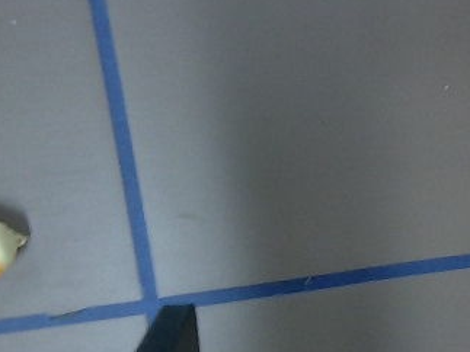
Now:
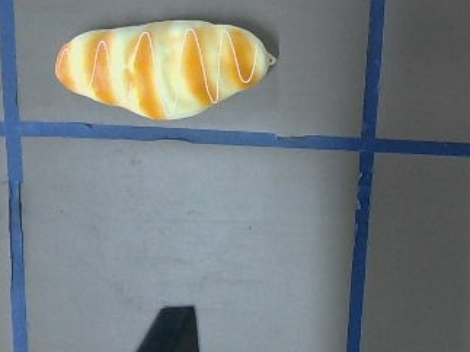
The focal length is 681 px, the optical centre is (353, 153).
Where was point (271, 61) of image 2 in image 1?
[20, 242]
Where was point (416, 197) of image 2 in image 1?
[217, 350]
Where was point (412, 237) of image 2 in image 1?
out of view
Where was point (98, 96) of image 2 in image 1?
out of view
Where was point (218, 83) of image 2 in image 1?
out of view
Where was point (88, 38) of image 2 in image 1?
out of view
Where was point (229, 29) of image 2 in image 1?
out of view
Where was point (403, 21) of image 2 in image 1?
[159, 171]
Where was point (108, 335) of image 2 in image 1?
out of view
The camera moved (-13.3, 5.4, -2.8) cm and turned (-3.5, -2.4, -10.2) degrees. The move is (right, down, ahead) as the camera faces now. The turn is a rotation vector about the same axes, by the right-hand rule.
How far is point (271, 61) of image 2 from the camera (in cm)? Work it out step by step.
Match in image 1: (20, 242)
Lens distortion: small
With the camera's turn undone = (20, 242) rotated by (3.5, 2.4, 10.2) degrees = (49, 143)
Disparity in x = 49 - 271 = -222 px
Pixels from centre = 49 - 353 = -304 px
Depth = (focal length × move right - pixels from centre × move ahead) / disparity = (681 × (-13.3) - (-304) × (-2.8)) / (-222) = (-9057.3 - 851.2) / (-222) = -9908.5 / (-222) = 44.6 cm
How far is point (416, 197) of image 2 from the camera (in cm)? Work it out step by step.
Match in image 1: (217, 350)
Lens distortion: small
With the camera's turn undone = (217, 350) rotated by (3.5, 2.4, 10.2) degrees = (220, 281)
Disparity in x = 220 - 416 = -196 px
Pixels from centre = 220 - 353 = -133 px
Depth = (focal length × move right - pixels from centre × move ahead) / disparity = (681 × (-13.3) - (-133) × (-2.8)) / (-196) = (-9057.3 - 372.4) / (-196) = -9429.7 / (-196) = 48.1 cm
